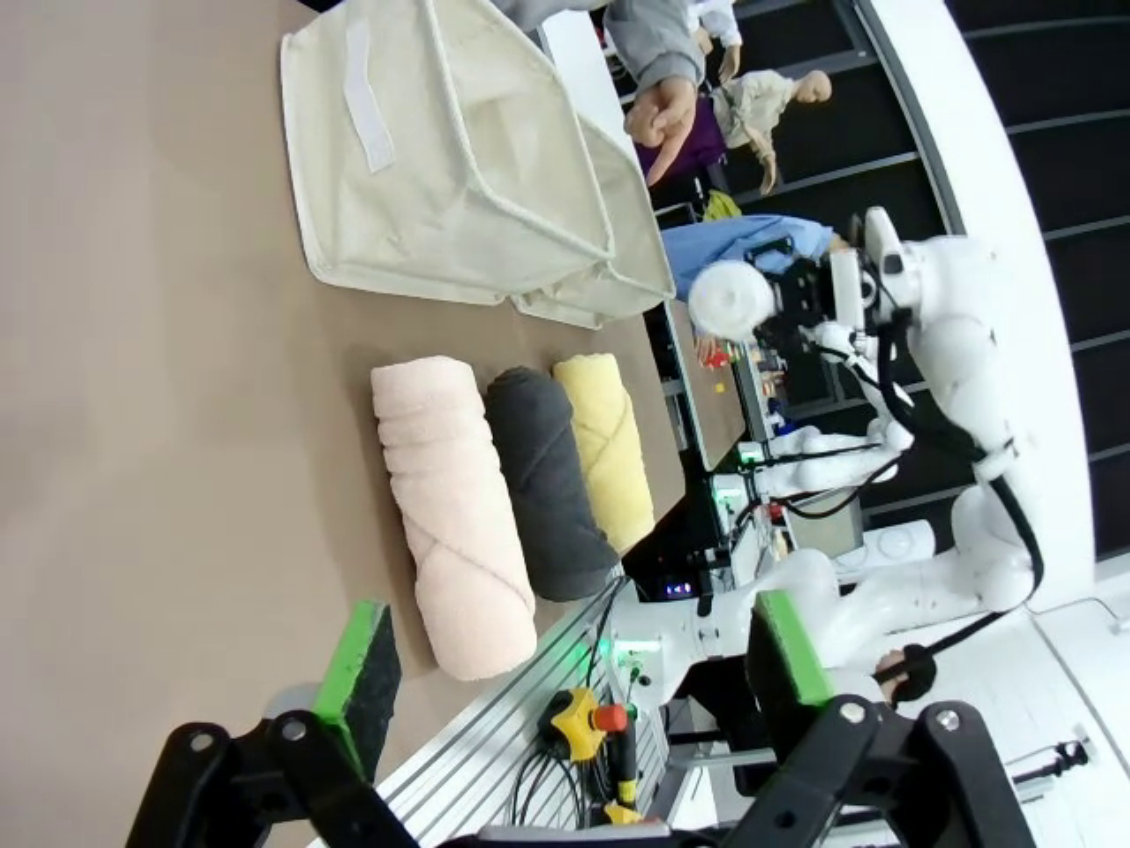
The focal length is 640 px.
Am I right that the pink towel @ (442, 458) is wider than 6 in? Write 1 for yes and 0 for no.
0

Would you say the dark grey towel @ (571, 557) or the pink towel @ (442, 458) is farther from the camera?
dark grey towel

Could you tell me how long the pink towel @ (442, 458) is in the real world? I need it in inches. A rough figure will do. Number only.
8

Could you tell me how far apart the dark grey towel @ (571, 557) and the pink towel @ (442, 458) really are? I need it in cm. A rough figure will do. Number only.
18

